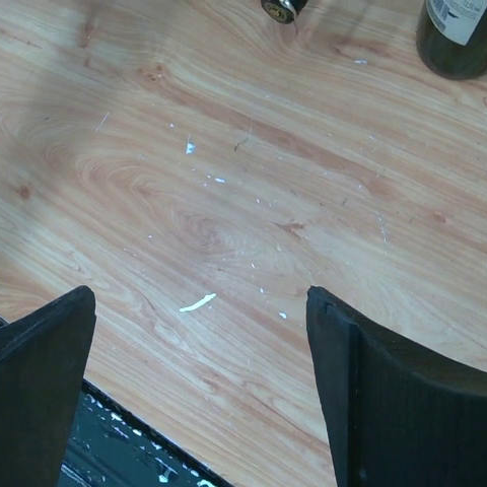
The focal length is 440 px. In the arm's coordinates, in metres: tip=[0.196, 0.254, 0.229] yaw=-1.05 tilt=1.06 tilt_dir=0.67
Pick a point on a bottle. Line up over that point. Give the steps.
Bottle: pixel (470, 35)
Spot straight below the gripper: (277, 310)
Error right in the picture ≈ 0.137 m
Error up in the picture ≈ 0.174 m
Picture right, in the arm's axes = (cos(yaw), sin(yaw)) = (cos(-1.05), sin(-1.05)) = (0.498, -0.867)
Picture up, in the arm's axes = (-sin(yaw), cos(yaw)) = (0.867, 0.498)
Move = error right * picture right + error up * picture up = 0.137 * (0.498, -0.867) + 0.174 * (0.867, 0.498) = (0.219, -0.032) m
New position = tip + move = (0.196, 0.254) + (0.219, -0.032) = (0.415, 0.222) m
Distance to move = sqrt(0.219^2 + (-0.032)^2) = 0.221 m
Lined up before the move (within 0.02 m)? 0.221 >= 0.02, so no
